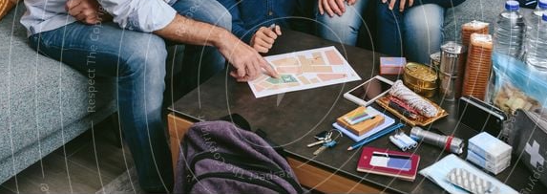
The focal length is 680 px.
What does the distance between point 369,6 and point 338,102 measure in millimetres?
677

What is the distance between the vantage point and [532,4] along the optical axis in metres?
1.87

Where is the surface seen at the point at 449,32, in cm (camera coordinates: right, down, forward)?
(50, -18, 192)

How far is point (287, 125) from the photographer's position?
4.35ft

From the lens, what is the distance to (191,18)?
1.76 m

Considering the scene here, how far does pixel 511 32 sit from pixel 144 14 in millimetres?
834

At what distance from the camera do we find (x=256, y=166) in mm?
1226

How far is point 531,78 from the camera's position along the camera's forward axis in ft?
4.25

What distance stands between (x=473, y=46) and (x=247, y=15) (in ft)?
2.48

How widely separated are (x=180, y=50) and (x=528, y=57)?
1.04m

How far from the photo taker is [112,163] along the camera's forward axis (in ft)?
5.82

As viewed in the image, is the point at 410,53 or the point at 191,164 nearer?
the point at 191,164

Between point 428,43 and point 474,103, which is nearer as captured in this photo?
point 474,103

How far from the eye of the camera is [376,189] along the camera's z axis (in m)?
1.15

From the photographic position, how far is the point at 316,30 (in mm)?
1988

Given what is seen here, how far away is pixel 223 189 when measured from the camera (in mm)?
1215

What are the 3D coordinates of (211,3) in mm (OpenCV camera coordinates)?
(-171, -257, 1875)

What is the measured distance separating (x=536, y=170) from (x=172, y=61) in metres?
1.20

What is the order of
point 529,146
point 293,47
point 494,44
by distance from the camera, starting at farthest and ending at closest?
point 293,47 > point 494,44 > point 529,146

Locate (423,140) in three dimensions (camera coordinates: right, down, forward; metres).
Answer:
(0.28, 0.08, 1.25)

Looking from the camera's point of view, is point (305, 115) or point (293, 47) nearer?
point (305, 115)

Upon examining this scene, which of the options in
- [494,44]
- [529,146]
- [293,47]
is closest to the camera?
[529,146]

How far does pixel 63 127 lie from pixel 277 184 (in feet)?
2.35
